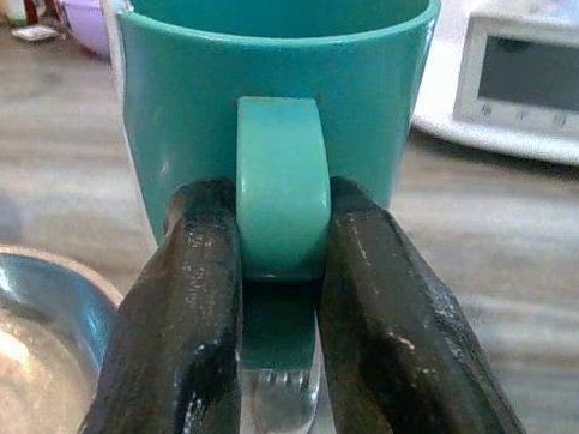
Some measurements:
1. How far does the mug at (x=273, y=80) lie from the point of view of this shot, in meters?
0.088
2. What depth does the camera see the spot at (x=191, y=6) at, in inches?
5.7
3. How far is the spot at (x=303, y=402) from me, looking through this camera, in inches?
7.2
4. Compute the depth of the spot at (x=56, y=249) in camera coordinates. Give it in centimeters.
24.1
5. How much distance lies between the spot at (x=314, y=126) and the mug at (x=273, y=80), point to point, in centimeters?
1.2
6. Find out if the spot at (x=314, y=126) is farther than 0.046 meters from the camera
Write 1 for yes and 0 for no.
1
